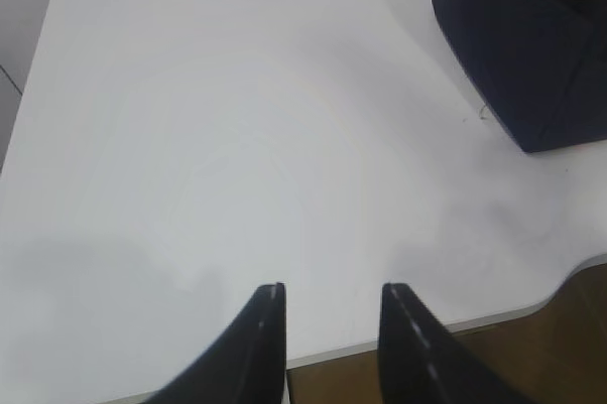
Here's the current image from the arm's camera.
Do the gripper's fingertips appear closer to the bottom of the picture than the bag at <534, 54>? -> yes
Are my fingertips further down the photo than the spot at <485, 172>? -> yes
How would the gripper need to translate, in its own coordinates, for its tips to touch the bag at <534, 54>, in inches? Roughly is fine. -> 6 right / 1 up / 10 forward
